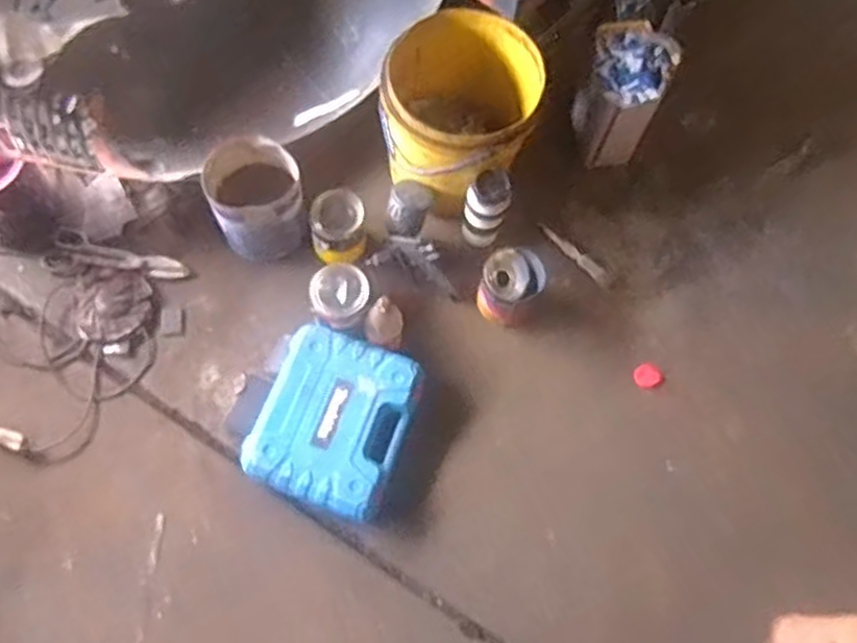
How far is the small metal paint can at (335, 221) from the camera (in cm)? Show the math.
Edges: (339, 187), (339, 263)
Actual span ≈ 14.0 cm
Span in pixels = 263 - 187 = 76 px
Focal length ≈ 760 px
Depth = focal length · actual span / span in pixels = 760 · 14.0 / 76 = 140.0 cm
